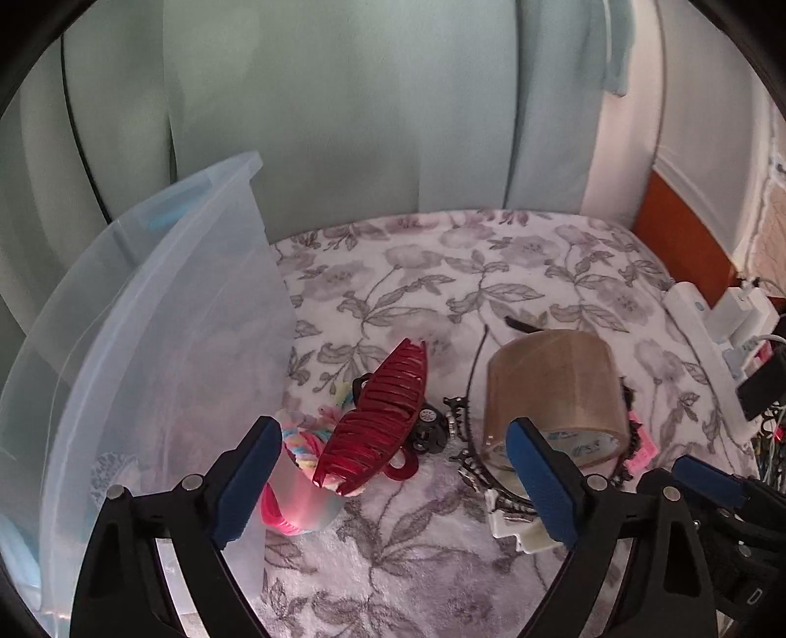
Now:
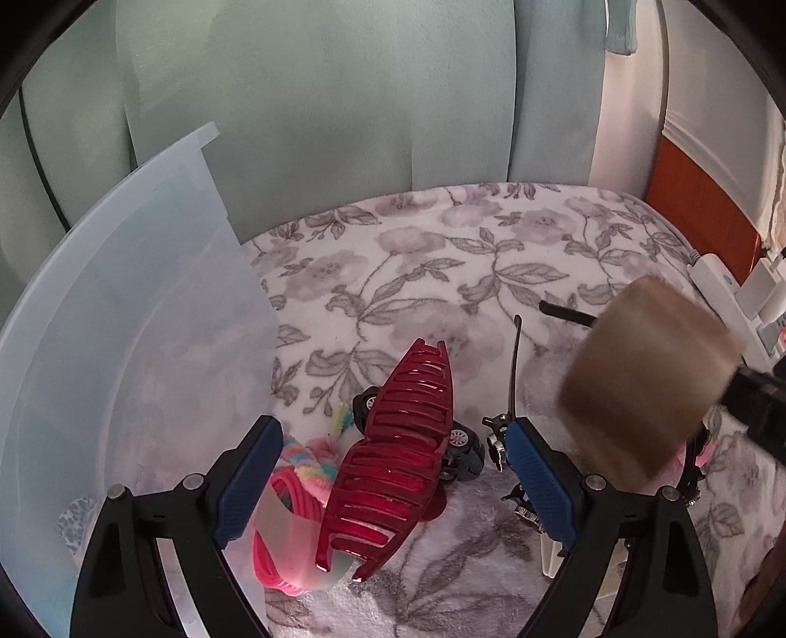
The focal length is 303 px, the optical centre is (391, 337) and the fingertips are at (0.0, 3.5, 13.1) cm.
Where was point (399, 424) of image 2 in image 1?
[380, 404]
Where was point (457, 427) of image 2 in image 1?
[427, 407]
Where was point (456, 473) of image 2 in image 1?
[427, 446]
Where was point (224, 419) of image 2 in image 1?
[247, 394]
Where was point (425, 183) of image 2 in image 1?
[430, 206]
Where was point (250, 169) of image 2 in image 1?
[278, 184]
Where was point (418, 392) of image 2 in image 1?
[399, 379]
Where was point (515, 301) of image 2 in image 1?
[493, 314]
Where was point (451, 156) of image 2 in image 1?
[453, 183]
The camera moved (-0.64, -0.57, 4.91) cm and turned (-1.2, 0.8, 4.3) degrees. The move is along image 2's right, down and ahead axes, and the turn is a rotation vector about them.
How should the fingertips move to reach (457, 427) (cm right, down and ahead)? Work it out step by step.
Same point in image 1: (427, 407)
Lens distortion: too large to triangulate
Estimated depth: about 13.7 cm
Right of the camera: about 3.1 cm
Down from the camera: about 4.3 cm
From the fingertips = (right, down, depth) - fingertips = (3.1, 4.3, 13.7) - (0.0, 3.5, 13.1) = (3.1, 0.8, 0.6) cm
Would the fingertips close on that exact spot? maybe
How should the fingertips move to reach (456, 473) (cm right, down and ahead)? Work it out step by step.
Same point in image 1: (427, 446)
Lens distortion: too large to triangulate
Estimated depth: about 13.9 cm
Right of the camera: about 3.2 cm
Down from the camera: about 6.9 cm
From the fingertips = (right, down, depth) - fingertips = (3.2, 6.9, 13.9) - (0.0, 3.5, 13.1) = (3.2, 3.4, 0.8) cm
Would the fingertips close on that exact spot? no
